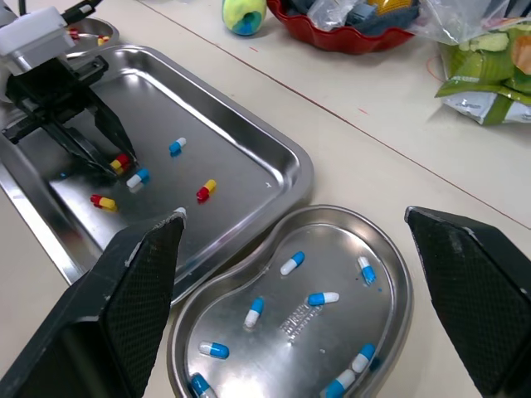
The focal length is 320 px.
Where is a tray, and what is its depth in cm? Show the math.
Position in the image: (299, 346)
Opposite edges: (187, 301), (411, 301)
Span in pixels = 411 − 187 = 224 px
Real span ≈ 14.8 cm
Distance from the camera = focal length × real span ÷ span in pixels = 320 × 14.8 ÷ 224 = 21.1 cm
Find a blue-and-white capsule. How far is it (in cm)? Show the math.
Position in the image: (216, 350)
Opposite edges: (199, 345), (228, 353)
Span in pixels = √((228 − 199)² + (353 − 345)²) = 30 px
Real span ≈ 1.9 cm
Distance from the camera = focal length × real span ÷ span in pixels = 320 × 1.9 ÷ 30 = 20.3 cm
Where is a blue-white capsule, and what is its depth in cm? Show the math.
Position in the image: (255, 311)
Opposite edges: (247, 327), (261, 298)
Span in pixels = √((261 − 247)² + (327 − 298)²) = 32 px
Real span ≈ 2.1 cm
Distance from the camera = focal length × real span ÷ span in pixels = 320 × 2.1 ÷ 32 = 21.0 cm
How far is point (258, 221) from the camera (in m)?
0.246
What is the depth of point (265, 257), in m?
0.236
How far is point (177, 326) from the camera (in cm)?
19.5
